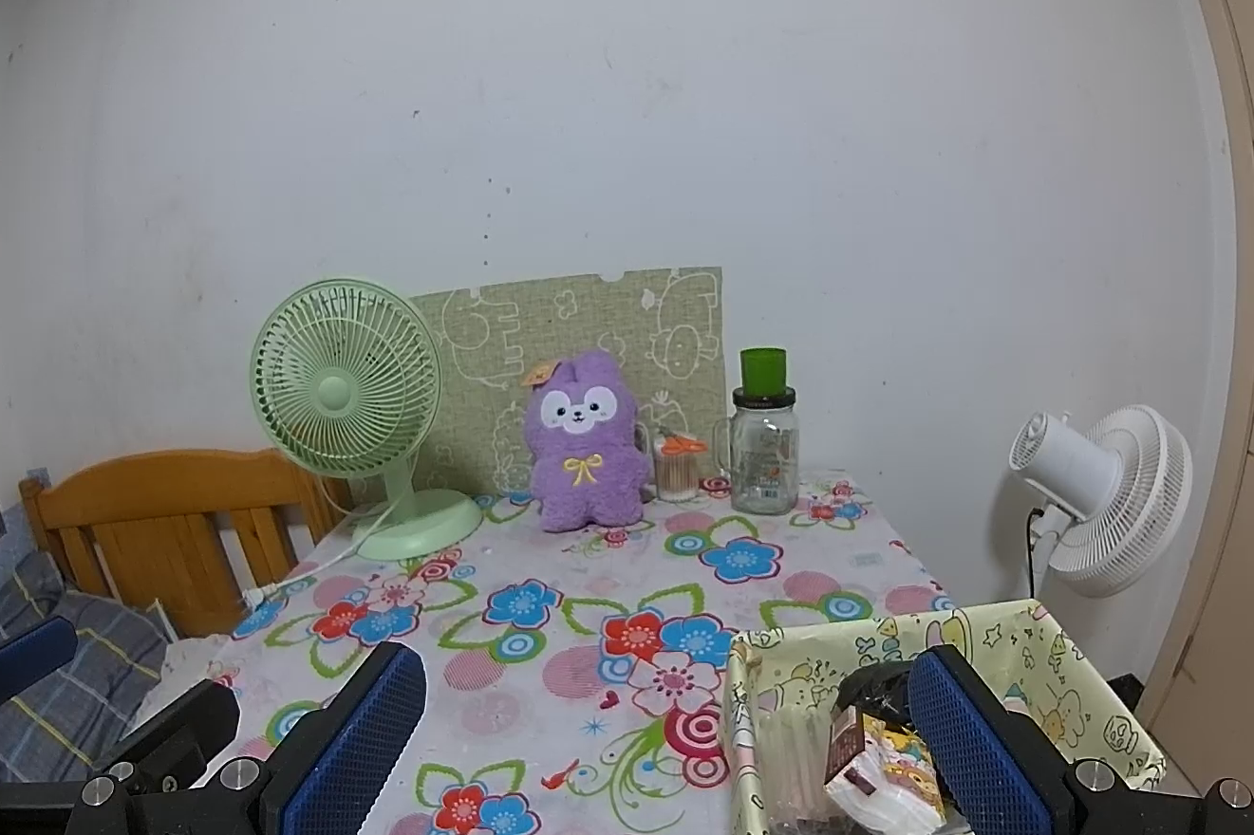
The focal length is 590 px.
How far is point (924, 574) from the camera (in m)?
0.529
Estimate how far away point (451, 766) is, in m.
0.344
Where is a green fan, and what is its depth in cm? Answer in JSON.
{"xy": [346, 356], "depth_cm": 51.0}
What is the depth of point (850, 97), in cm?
63.4
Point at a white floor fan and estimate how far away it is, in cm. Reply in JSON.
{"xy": [1115, 489], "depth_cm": 62.5}
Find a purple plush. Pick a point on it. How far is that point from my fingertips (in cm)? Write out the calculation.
Where the fingertips would meet: pixel (670, 643), depth ≈ 12.9 cm
Purple plush: pixel (577, 425), depth ≈ 67.2 cm
Forward = object depth - fingertip depth = 67.2 - 12.9 = 54.3 cm
Right of the fingertips ≈ -10.3 cm
Down from the fingertips ≈ -10.3 cm
Straight-line distance = √(forward² + right² + down²) = √(54.3² + (-10.3)² + (-10.3)²) = 56.2 cm
